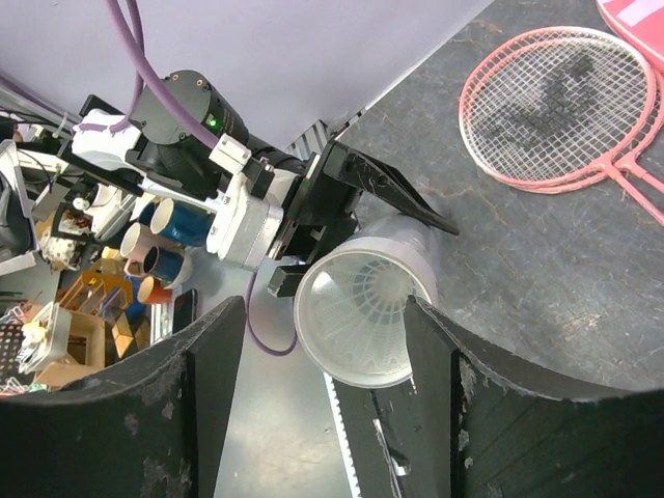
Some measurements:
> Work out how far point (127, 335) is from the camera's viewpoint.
The camera is 263.9 cm from point (127, 335).
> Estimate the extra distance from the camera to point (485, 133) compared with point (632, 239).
About 14.3 cm further away.
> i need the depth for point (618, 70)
It's about 45.2 cm away.
